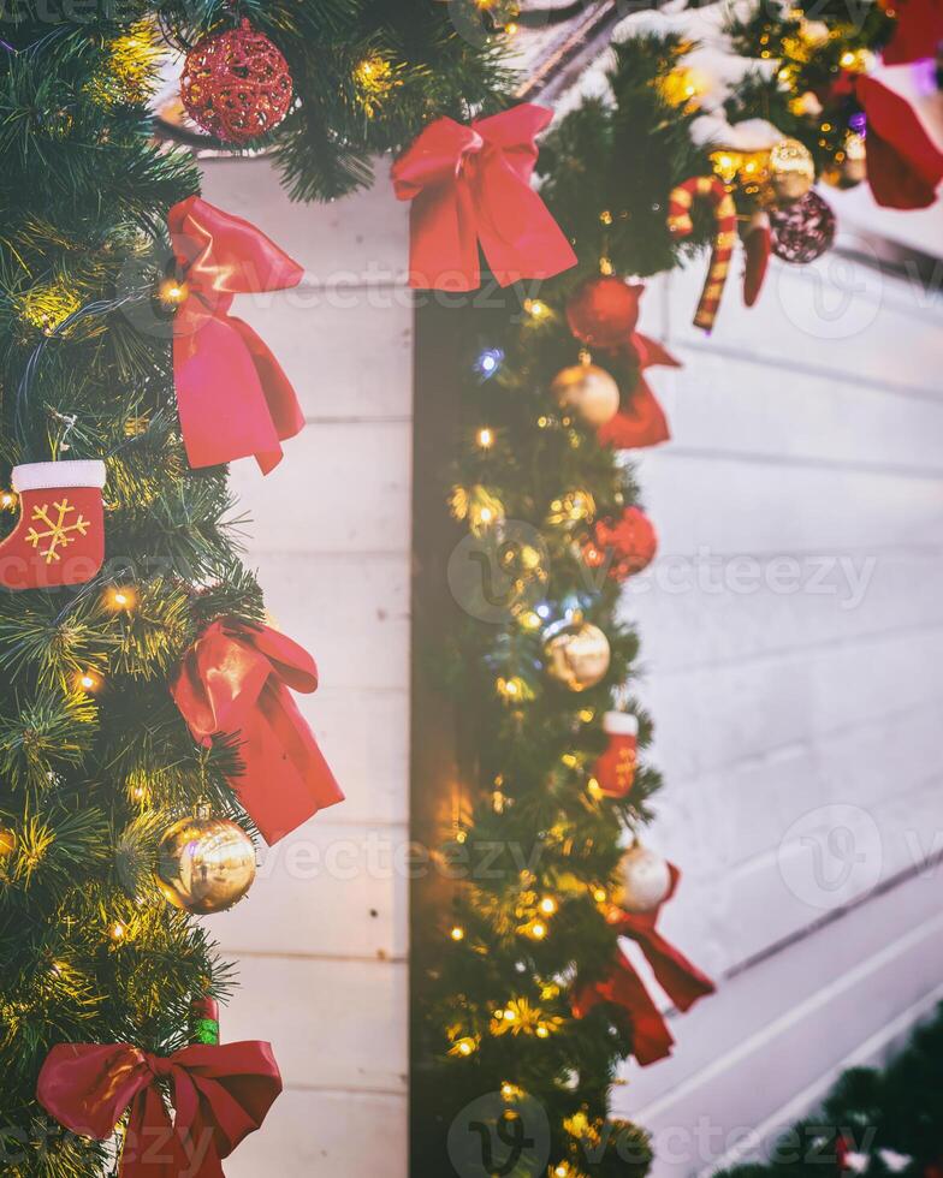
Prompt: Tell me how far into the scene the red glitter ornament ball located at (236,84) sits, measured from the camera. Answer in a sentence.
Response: The red glitter ornament ball located at (236,84) is at a depth of 88.1 centimetres.

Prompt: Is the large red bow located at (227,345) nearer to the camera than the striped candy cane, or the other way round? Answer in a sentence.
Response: Of the striped candy cane and the large red bow located at (227,345), the lower depth value goes to the large red bow.

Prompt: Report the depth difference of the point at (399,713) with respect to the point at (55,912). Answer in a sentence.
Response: The range offset of the point at (399,713) beyond the point at (55,912) is 35.4 centimetres.

